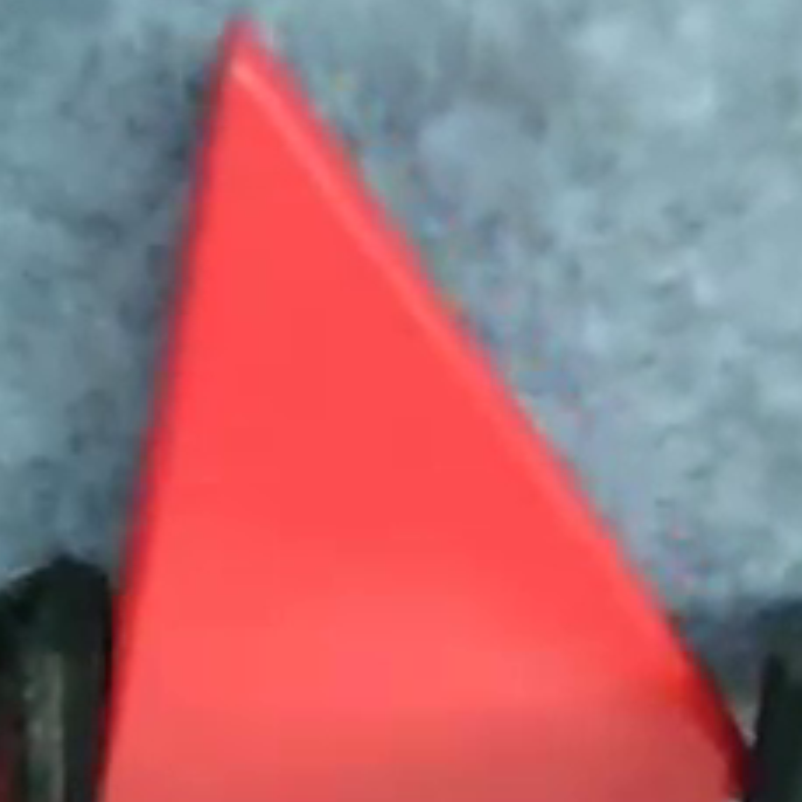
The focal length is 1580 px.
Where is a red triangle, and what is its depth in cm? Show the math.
Pixel: (415, 709)
Edge pixels: (126, 585), (711, 695)
Apparent size = √((711 − 126)² + (695 − 585)²) = 595 px
True size ≈ 4.2 cm
Distance = focal length × true size ÷ apparent size = 1580 × 4.2 ÷ 595 = 11.2 cm
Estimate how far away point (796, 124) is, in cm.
10.0
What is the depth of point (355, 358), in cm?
9.9
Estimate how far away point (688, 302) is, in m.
0.11
